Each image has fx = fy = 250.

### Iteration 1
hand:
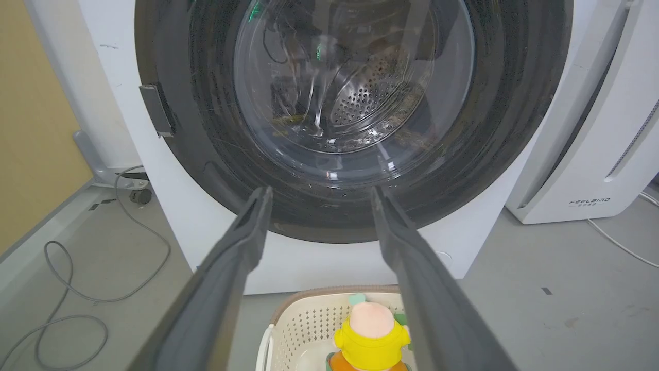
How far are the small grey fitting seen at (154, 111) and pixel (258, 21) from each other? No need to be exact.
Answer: 159 millimetres.

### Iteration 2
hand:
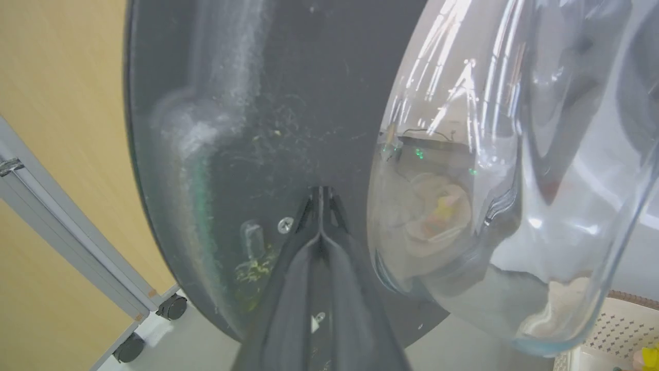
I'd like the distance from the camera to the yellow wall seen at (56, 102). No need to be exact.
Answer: 466 millimetres.
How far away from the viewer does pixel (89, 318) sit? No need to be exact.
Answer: 576 millimetres.
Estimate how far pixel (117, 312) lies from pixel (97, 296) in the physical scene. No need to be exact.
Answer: 75 millimetres.
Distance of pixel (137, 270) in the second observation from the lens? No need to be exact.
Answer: 643 millimetres.

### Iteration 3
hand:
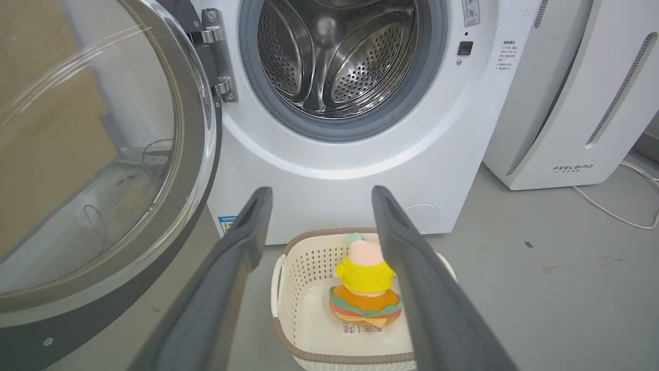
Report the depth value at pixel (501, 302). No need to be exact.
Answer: 544 millimetres.
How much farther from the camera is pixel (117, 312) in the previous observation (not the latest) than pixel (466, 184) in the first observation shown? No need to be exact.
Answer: 255 millimetres.
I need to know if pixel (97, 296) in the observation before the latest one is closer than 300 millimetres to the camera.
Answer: Nope.
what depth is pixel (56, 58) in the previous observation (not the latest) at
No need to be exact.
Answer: 449 millimetres.
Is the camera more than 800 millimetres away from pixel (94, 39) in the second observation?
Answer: Nope.
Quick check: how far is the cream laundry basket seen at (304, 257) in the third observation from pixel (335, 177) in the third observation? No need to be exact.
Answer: 184 millimetres.
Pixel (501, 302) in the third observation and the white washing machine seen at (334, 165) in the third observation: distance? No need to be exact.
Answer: 481 millimetres.
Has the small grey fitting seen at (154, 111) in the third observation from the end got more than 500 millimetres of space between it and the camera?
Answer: Nope.
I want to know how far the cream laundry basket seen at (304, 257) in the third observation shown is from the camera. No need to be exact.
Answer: 534 millimetres.
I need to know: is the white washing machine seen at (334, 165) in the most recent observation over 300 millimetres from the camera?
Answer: Yep.
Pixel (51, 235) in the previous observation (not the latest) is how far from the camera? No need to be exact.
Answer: 501 millimetres.
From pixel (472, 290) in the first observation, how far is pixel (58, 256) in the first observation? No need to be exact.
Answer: 1136 millimetres.
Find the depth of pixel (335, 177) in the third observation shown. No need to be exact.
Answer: 538 millimetres.
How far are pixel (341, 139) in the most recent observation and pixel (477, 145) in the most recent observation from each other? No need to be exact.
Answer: 279 millimetres.
